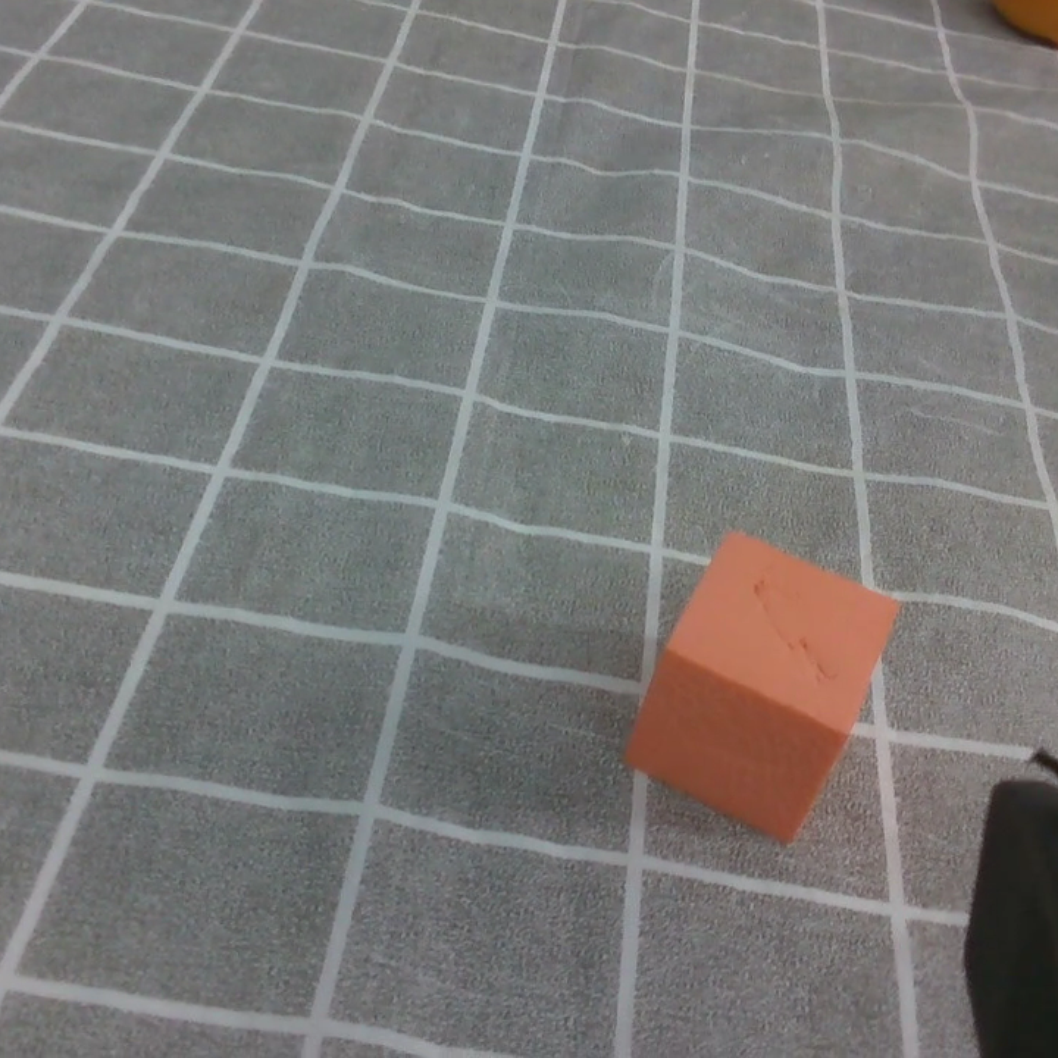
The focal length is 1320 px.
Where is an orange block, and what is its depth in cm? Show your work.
Location: (781, 634)
Edges: (703, 802), (817, 568)
Apparent size = √((817 - 703)² + (802 - 568)²) = 260 px
Actual size ≈ 5.0 cm
Distance from the camera = focal length · actual size / apparent size = 1320 · 5.0 / 260 = 25.4 cm
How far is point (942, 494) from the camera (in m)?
0.345
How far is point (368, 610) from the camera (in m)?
0.281
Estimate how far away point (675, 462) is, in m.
0.335
